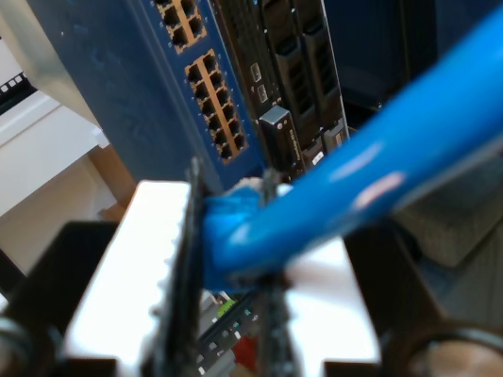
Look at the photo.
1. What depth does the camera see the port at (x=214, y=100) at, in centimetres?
40.7 centimetres
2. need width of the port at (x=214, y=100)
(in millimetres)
23 millimetres
